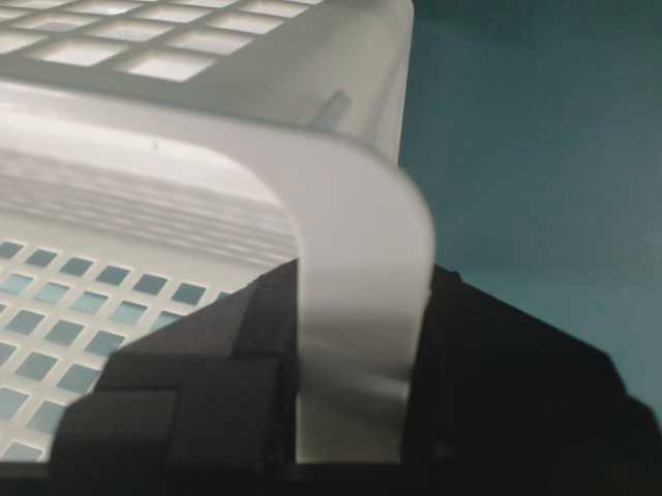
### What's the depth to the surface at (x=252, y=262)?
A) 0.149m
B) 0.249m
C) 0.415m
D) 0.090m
B)

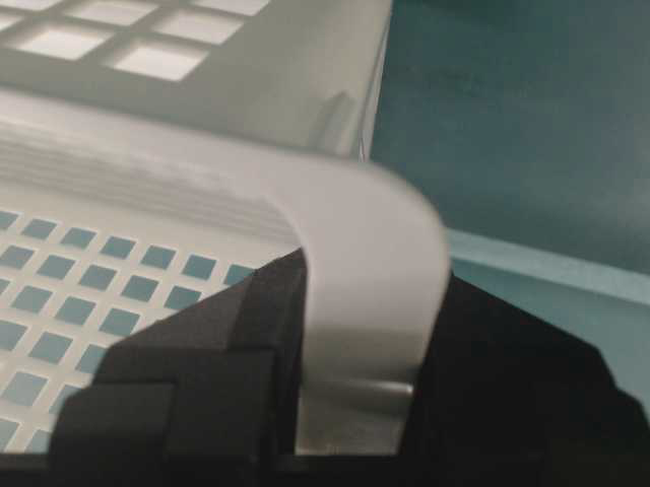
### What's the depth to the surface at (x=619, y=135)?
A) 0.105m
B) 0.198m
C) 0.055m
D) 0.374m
B)

